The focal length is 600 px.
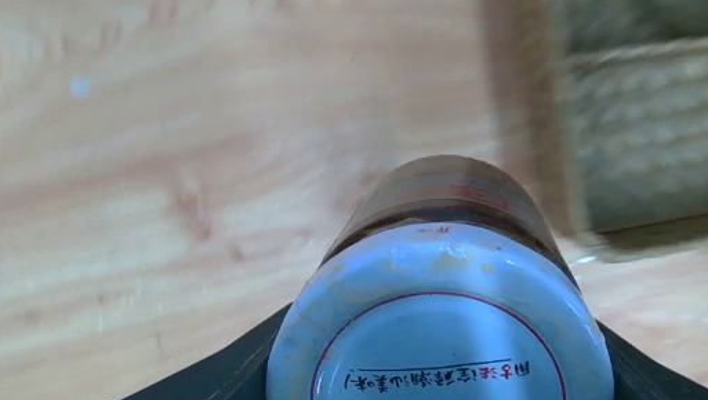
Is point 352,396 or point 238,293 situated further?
point 238,293

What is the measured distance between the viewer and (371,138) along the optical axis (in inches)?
12.22

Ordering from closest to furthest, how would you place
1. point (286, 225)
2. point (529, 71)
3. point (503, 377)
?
point (503, 377) → point (529, 71) → point (286, 225)

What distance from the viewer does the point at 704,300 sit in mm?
301

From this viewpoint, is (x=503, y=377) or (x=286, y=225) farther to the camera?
(x=286, y=225)

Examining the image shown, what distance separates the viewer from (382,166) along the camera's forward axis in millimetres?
311

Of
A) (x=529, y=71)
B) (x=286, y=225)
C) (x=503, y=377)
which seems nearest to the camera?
(x=503, y=377)

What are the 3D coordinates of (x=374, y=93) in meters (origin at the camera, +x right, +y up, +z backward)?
(0.011, 0.054, -0.308)

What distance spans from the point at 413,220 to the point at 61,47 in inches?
10.88

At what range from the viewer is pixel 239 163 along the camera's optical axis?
318mm

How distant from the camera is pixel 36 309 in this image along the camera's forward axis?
0.338 metres

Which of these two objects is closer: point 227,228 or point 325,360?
point 325,360

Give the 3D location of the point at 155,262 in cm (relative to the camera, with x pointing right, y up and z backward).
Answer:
(-10.3, -3.4, -32.9)

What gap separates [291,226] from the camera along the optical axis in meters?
0.319

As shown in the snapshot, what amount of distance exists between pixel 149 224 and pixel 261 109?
0.275ft

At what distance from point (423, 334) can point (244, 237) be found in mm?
238

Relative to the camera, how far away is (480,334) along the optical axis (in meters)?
0.092

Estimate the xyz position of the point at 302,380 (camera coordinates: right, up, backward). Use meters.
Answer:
(-0.008, -0.030, -0.100)

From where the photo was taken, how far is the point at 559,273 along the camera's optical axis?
9.4 centimetres

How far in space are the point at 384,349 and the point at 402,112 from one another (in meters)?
0.224

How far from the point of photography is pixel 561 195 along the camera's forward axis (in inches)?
11.91

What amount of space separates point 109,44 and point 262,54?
7.5 centimetres

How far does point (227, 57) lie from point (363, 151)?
81mm
